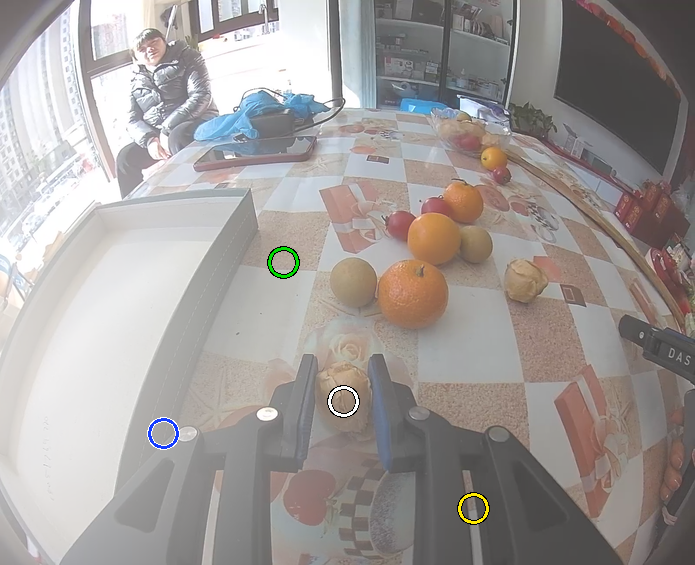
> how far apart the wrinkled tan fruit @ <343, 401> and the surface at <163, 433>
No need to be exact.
Best guess: 85 millimetres.
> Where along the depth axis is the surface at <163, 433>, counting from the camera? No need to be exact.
90 millimetres, roughly.
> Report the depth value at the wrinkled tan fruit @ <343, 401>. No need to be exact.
It's 100 millimetres away.
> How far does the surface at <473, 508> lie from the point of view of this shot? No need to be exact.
The depth is 81 millimetres.
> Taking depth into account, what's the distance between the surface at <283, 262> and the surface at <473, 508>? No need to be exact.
Looks like 180 millimetres.
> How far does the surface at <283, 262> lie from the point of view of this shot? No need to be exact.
It's about 175 millimetres away.
